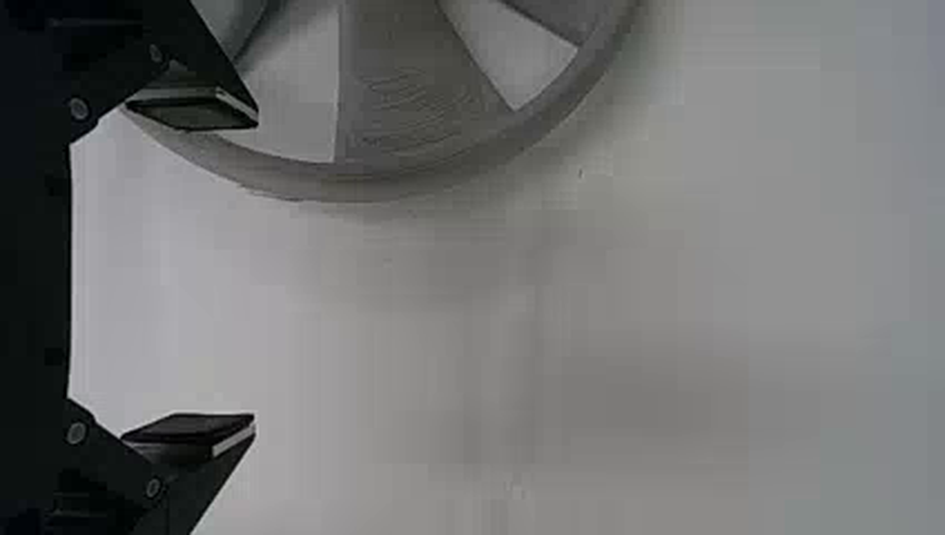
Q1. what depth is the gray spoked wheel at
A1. About 9.7 inches.

